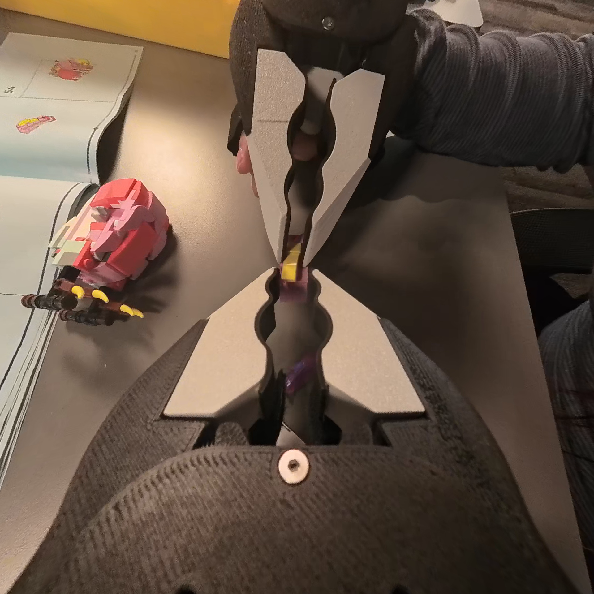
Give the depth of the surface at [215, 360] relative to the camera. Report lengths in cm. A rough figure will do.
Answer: 8 centimeters
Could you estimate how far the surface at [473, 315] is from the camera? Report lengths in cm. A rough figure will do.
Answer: 19 centimeters
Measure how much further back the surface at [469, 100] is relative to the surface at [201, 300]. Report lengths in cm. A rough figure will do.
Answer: 4 centimeters
